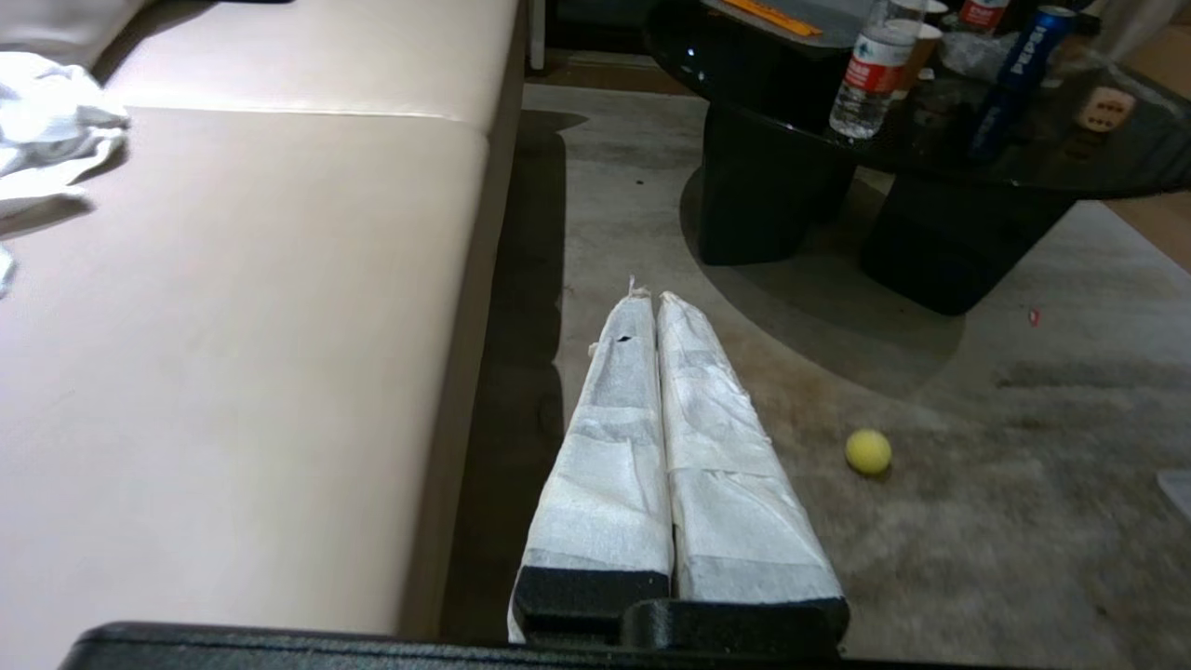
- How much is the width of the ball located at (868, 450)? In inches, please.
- That'd be about 2.7 in.
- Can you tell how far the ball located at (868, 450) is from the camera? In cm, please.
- 90.9 cm, roughly.
